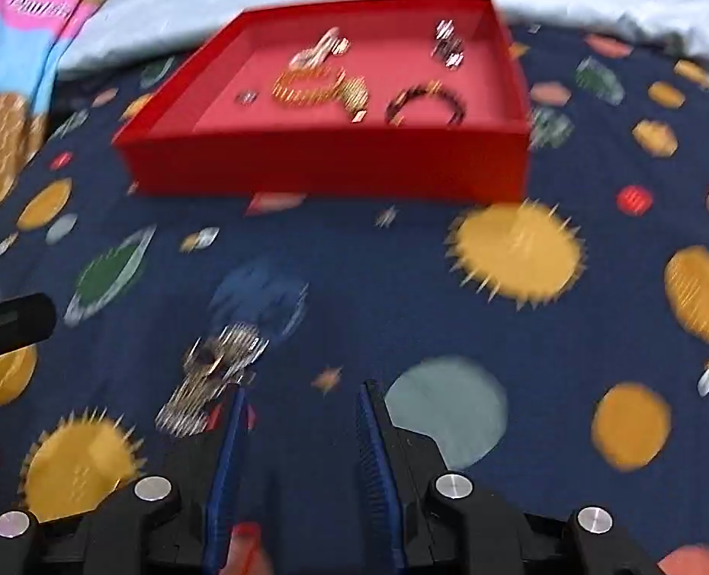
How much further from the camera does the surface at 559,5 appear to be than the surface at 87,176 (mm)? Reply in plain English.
The extra depth of the surface at 559,5 over the surface at 87,176 is 50 mm.
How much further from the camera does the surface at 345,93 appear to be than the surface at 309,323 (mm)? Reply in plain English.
The extra depth of the surface at 345,93 over the surface at 309,323 is 109 mm.
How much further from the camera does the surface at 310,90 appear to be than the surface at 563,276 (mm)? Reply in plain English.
The extra depth of the surface at 310,90 over the surface at 563,276 is 142 mm.
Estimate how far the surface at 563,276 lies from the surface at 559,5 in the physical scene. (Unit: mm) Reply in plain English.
The distance of the surface at 559,5 from the surface at 563,276 is about 336 mm.
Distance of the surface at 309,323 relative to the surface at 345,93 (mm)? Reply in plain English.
From the surface at 345,93 to the surface at 309,323 it is 192 mm.
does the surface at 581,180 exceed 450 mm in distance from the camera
No
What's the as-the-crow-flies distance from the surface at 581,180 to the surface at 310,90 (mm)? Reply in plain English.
The distance from the surface at 581,180 to the surface at 310,90 is 219 mm.
